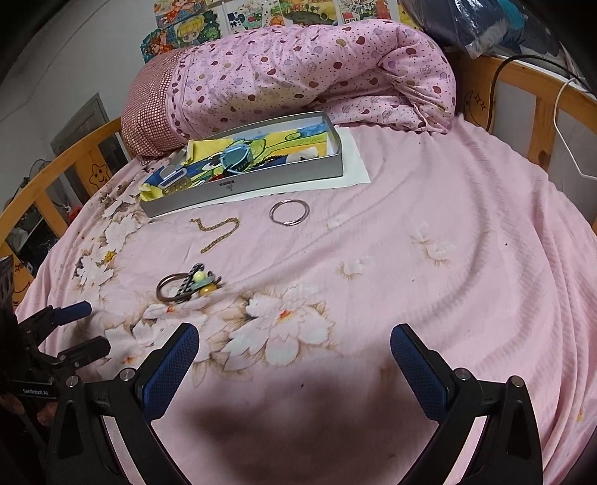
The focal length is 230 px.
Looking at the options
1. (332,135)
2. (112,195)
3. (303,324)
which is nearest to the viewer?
(303,324)

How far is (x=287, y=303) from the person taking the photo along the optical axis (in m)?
0.183

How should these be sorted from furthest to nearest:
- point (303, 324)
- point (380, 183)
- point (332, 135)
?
point (332, 135)
point (380, 183)
point (303, 324)

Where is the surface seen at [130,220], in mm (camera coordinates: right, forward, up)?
(-307, 347, 74)

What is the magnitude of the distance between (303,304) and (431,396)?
12.4 cm

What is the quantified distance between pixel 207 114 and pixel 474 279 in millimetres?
601

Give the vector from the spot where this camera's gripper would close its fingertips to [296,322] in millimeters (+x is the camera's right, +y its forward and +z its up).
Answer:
(0, 39, -11)

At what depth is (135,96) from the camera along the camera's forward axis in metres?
0.458

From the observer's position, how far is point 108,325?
197mm

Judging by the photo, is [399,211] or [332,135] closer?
[399,211]

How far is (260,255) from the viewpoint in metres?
0.231

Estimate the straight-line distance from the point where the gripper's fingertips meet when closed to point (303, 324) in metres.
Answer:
0.040

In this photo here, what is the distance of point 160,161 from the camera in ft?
1.916

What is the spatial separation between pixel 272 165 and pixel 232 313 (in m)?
0.203

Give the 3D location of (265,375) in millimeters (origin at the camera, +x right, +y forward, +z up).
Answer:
(-20, 146, -81)

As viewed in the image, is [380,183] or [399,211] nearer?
[399,211]

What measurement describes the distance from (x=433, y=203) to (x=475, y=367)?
175mm

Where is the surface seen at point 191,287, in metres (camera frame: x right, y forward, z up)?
(-0.099, 0.206, -0.026)

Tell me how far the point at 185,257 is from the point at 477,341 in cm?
30.0

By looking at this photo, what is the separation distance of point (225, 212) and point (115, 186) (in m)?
0.523

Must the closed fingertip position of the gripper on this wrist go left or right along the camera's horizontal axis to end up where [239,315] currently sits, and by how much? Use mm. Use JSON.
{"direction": "left", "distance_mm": 47}

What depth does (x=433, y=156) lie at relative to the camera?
27.8 cm

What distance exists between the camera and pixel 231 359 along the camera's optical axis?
158 mm

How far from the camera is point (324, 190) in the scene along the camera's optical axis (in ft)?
0.942

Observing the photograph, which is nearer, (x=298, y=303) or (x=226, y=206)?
(x=298, y=303)

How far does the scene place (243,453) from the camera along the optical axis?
0.354ft

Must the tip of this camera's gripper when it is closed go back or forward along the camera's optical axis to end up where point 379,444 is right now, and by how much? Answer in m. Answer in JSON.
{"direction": "back", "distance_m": 0.032}
